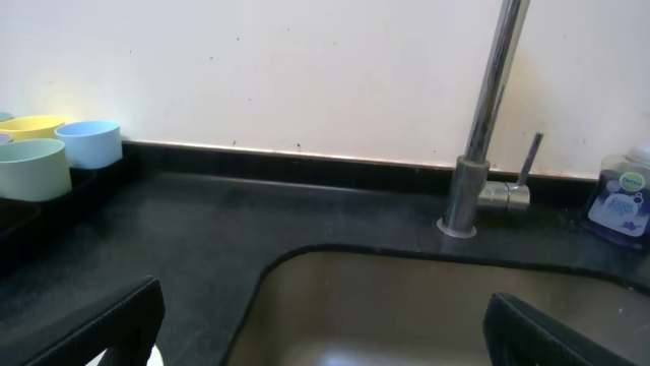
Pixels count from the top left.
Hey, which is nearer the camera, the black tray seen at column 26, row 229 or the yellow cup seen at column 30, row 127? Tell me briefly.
The black tray, it seems.
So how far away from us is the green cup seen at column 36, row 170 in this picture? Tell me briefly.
Estimated at 369 mm.
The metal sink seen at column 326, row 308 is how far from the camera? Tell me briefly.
Roughly 373 mm from the viewpoint.
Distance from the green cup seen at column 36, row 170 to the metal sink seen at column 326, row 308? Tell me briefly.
approx 360 mm
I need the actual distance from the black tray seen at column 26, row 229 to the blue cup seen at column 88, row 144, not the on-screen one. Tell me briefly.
150 mm or so.
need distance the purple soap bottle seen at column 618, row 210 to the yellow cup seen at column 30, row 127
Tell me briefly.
799 mm or so.
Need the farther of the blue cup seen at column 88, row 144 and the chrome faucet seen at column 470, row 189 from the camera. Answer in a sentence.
The blue cup is deeper.
